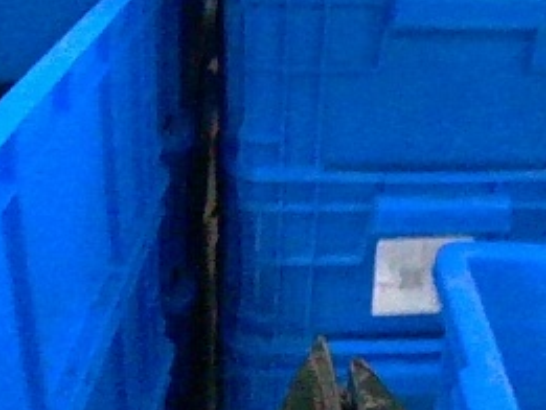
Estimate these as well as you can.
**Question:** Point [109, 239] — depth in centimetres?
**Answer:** 47.9 cm

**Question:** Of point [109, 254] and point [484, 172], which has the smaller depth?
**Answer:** point [109, 254]

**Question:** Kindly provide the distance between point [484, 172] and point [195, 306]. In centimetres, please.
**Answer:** 28.5 cm

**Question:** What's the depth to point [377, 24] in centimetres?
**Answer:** 57.2 cm

